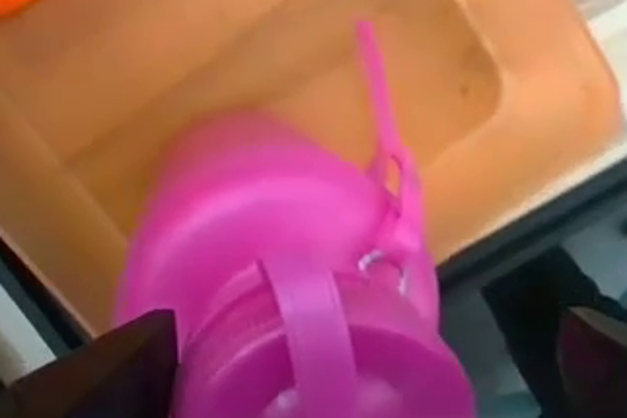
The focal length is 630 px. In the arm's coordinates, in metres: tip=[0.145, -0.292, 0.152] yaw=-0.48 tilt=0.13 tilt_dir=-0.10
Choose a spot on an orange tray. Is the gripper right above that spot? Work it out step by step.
Orange tray: at (273, 43)
Where the gripper would land: (295, 154)
Gap right in the picture ~ -0.007 m
Gap up in the picture ~ 0.045 m
Picture right, in the arm's axes = (cos(yaw), sin(yaw)) = (cos(-0.48), sin(-0.48)) = (0.887, -0.462)
Picture up, in the arm's axes = (-sin(yaw), cos(yaw)) = (0.462, 0.887)
Move = gap right * picture right + gap up * picture up = -0.007 * (0.887, -0.462) + 0.045 * (0.462, 0.887) = (0.015, 0.043) m
Target = tip + move = (0.145, -0.292) + (0.015, 0.043) = (0.160, -0.249) m
Length of the move = sqrt(0.015**2 + 0.043**2) = 0.046 m
Lined up (within 0.02 m)? 0.046 >= 0.02, so no
